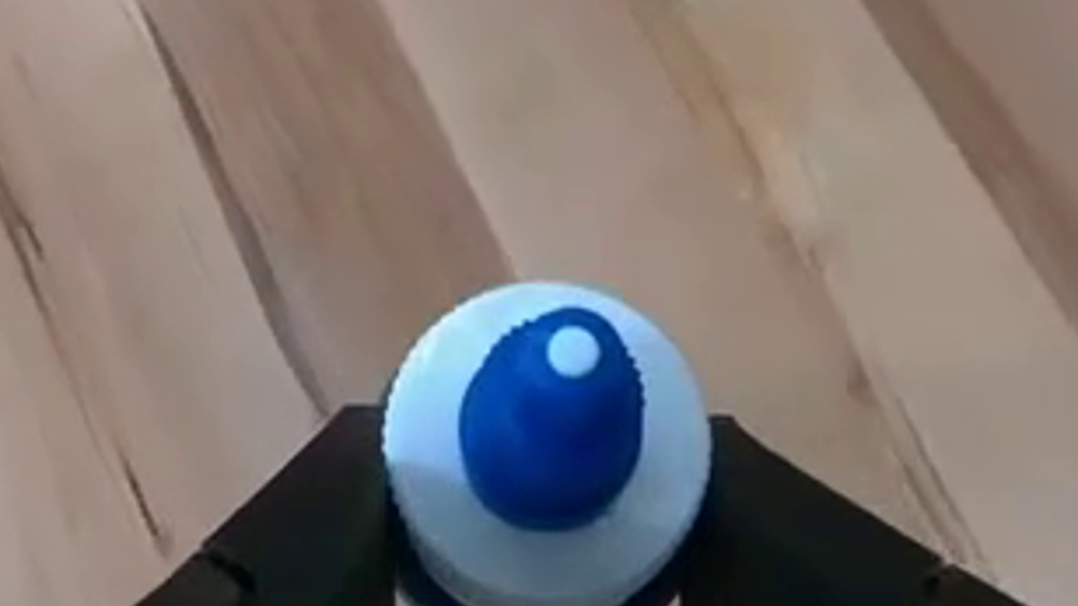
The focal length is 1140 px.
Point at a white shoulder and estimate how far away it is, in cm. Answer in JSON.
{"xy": [428, 481], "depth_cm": 9.0}
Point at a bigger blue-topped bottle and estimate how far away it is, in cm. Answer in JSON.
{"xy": [554, 429], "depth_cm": 8.0}
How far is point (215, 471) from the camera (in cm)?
19.4
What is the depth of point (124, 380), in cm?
20.0
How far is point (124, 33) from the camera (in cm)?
22.4
